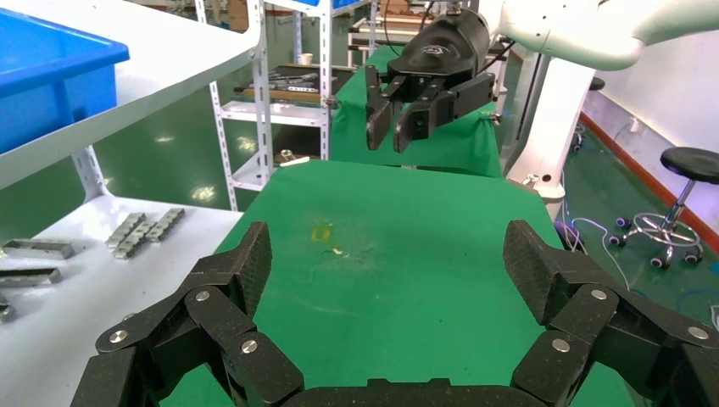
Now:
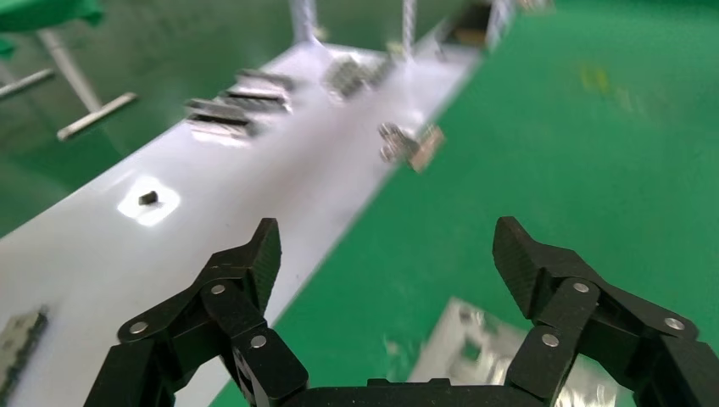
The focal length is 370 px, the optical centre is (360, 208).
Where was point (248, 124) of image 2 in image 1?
[8, 307]
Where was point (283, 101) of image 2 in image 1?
[58, 271]
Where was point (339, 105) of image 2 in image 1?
[122, 266]
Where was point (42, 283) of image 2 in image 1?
out of view
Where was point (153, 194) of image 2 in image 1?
out of view
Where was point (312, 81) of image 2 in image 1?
[97, 242]
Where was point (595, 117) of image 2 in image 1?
[314, 271]
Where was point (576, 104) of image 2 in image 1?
[303, 260]
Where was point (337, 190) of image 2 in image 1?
hidden
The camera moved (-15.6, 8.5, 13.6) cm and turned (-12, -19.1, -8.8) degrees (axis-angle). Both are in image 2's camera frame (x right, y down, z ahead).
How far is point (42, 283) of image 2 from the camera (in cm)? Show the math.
In image 1: out of view, so can't triangulate
Depth by eye ≈ 42.1 cm
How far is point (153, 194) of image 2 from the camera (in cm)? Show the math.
In image 1: out of view, so can't triangulate
Depth by eye ≈ 50.5 cm
